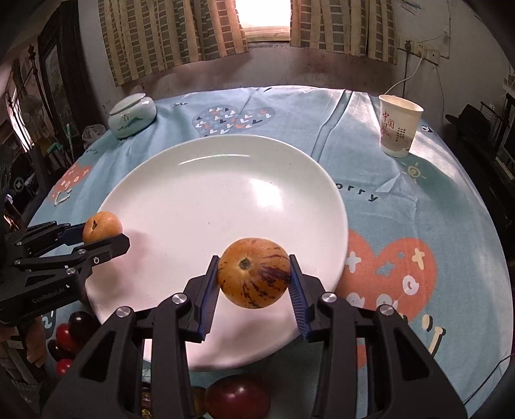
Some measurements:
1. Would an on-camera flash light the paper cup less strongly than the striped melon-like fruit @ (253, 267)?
yes
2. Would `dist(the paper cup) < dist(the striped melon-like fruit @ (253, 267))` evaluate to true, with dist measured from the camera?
no
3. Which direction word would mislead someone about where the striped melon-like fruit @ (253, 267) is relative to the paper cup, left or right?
right
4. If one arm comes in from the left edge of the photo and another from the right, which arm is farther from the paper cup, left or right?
left
